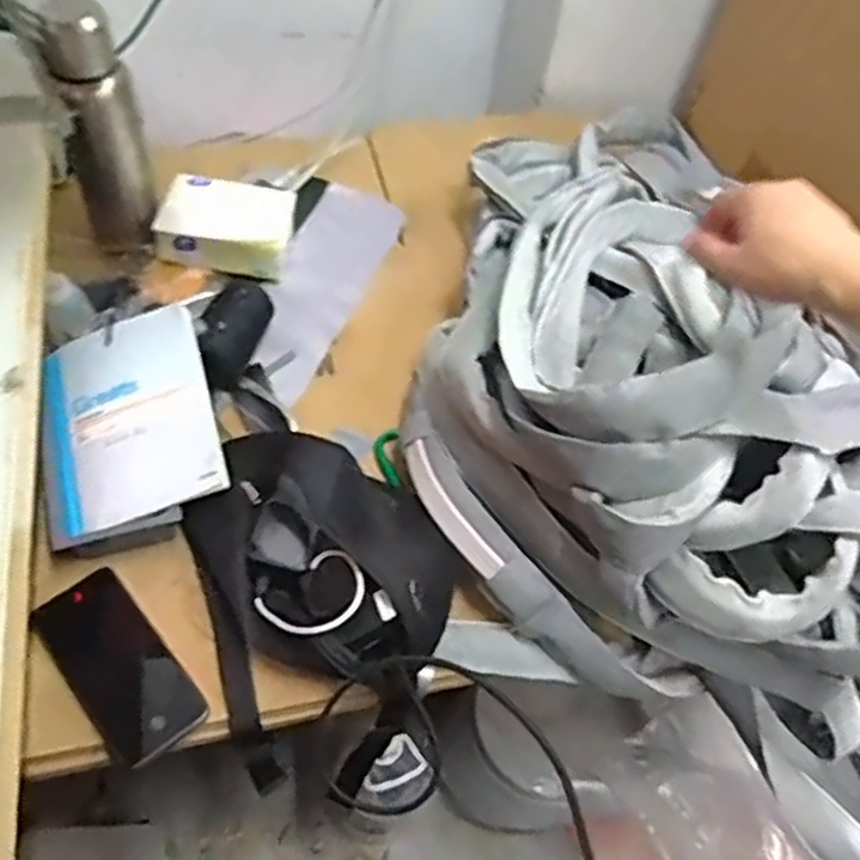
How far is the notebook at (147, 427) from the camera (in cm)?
73.0
